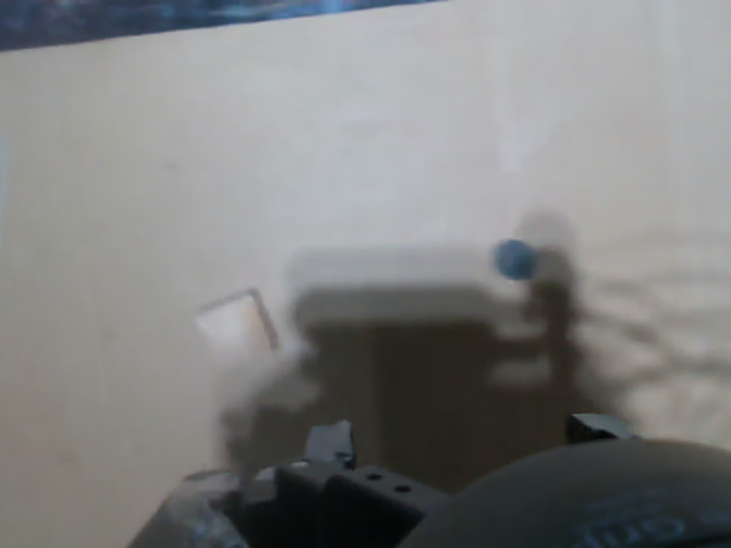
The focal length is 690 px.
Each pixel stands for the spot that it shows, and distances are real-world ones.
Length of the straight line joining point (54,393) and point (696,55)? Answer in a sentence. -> It's about 374 mm.
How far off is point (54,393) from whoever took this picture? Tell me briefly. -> Depth: 355 mm.
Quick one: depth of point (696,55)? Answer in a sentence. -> It's about 360 mm away.
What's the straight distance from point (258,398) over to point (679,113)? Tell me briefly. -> Best guess: 263 mm.
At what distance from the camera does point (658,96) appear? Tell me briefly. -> 361 mm from the camera.
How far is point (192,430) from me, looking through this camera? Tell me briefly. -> 361 mm.
